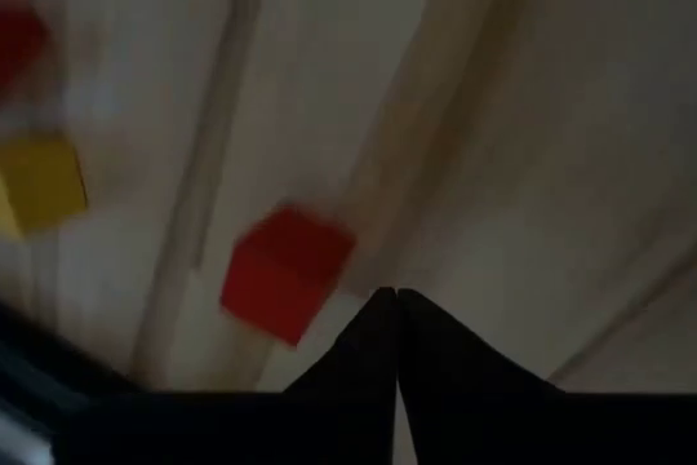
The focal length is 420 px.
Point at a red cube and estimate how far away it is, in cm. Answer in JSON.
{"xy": [284, 270], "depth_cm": 12.4}
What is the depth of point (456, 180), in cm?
12.6
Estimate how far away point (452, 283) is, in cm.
14.1
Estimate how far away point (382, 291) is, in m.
0.104
